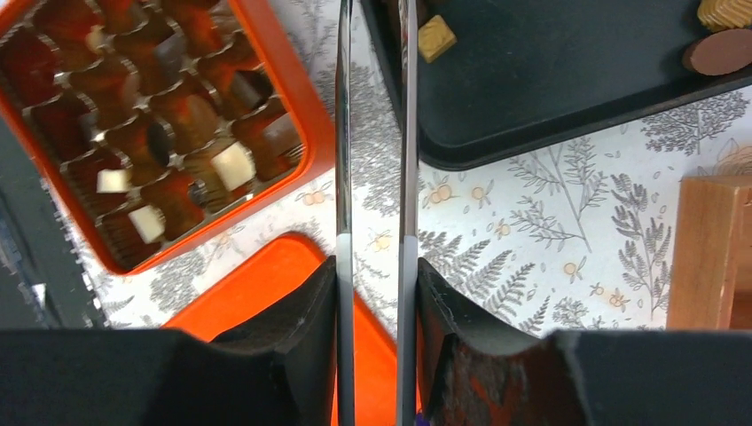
(1) Robot, how far are your fingertips from the black tray at (560, 68) (m)? Digits only.
Solution: 0.199
(2) I need to center on the orange box at (32, 64). Shift left or right?
Solution: left
(3) Figure out the distance from the fingertips to the chocolate at (719, 55). Use m. Digits only.
Solution: 0.245
(4) How far should I advance the hand so its fingertips are level with the orange box at (32, 64) (m)? Digits only.
Solution: 0.150
